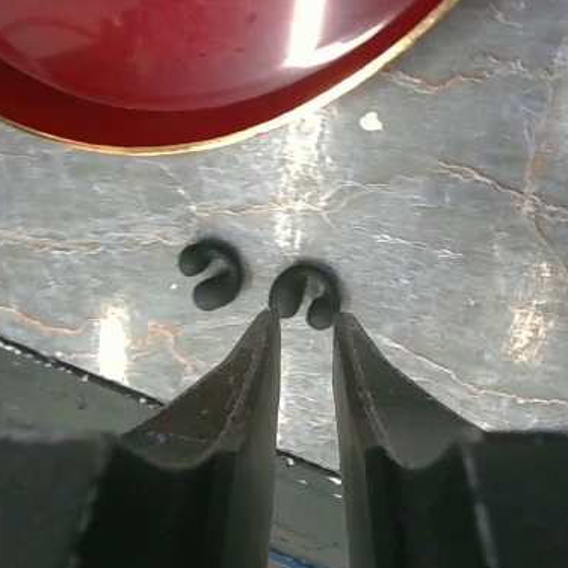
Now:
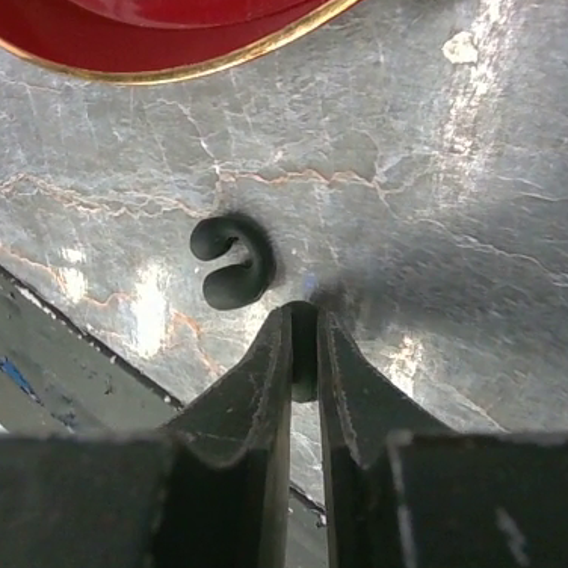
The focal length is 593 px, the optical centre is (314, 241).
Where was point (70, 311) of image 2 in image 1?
[37, 344]
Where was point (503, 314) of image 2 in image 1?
[409, 280]
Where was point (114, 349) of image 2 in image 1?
[86, 368]
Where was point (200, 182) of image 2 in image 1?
[177, 219]
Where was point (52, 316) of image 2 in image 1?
[15, 352]
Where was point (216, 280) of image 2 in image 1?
[205, 288]
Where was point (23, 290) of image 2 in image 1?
out of view
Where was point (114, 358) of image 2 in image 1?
[86, 377]
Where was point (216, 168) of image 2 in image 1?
[193, 207]
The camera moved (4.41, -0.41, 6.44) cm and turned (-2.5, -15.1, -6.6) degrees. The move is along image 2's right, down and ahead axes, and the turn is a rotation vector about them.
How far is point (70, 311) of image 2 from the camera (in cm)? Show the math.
In image 1: (37, 344)
Lens distortion: small
With the camera's turn undone = (37, 344) rotated by (2.5, 15.1, 6.6) degrees = (203, 289)
Parallax in x = 203 - 70 = 133 px
Pixels from centre = 203 - 314 = -111 px
Depth = (focal length * move right - pixels from centre * move ahead) / parallax = (593 * 4.41 - (-111) * 6.44) / 133 = (2615.13 - (-714.84)) / 133 = 3329.97 / 133 = 25.0 cm
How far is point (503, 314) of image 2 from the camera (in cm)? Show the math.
In image 1: (409, 280)
Lens distortion: small
With the camera's turn undone = (409, 280) rotated by (2.5, 15.1, 6.6) degrees = (576, 277)
Parallax in x = 576 - 503 = 73 px
Pixels from centre = 576 - 314 = 262 px
Depth = (focal length * move right - pixels from centre * move ahead) / parallax = (593 * 4.41 - 262 * 6.44) / 73 = (2615.13 - 1687.28) / 73 = 927.85 / 73 = 12.7 cm
